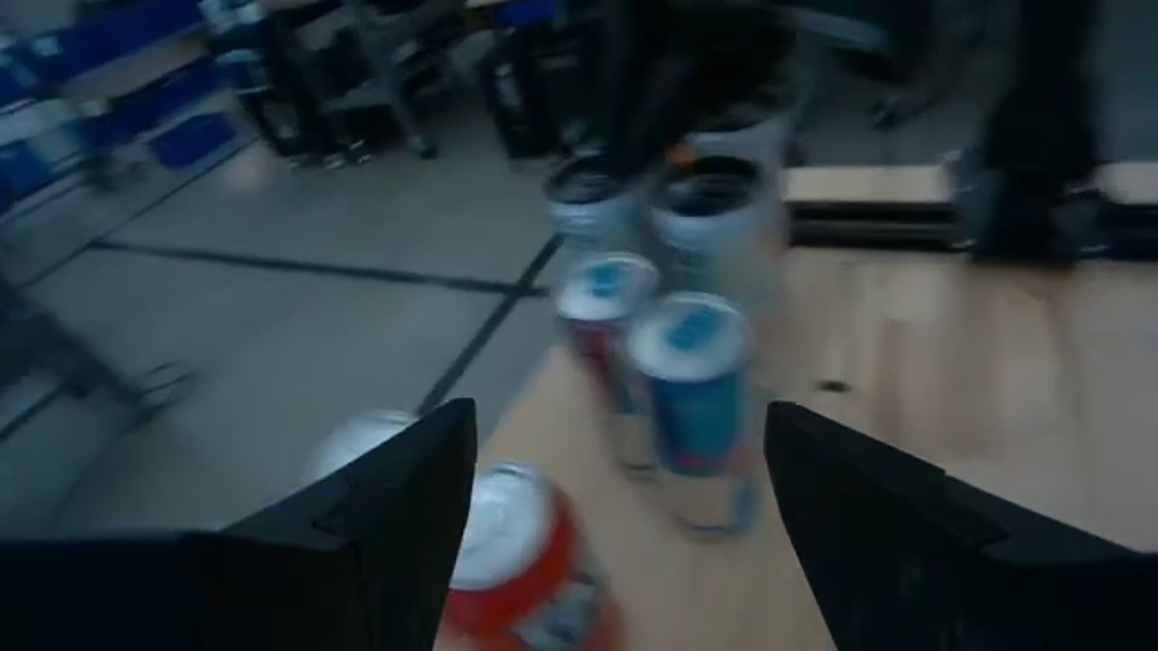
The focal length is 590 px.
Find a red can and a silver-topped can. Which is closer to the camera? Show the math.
Red can: pixel (529, 599), depth ≈ 20.2 cm
Silver-topped can: pixel (608, 283), depth ≈ 28.7 cm
Comparison: 20.2 < 28.7
Answer: red can
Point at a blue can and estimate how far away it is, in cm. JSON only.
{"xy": [690, 340], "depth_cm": 24.2}
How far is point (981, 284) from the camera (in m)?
0.594
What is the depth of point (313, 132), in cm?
381.8
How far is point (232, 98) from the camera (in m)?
5.020
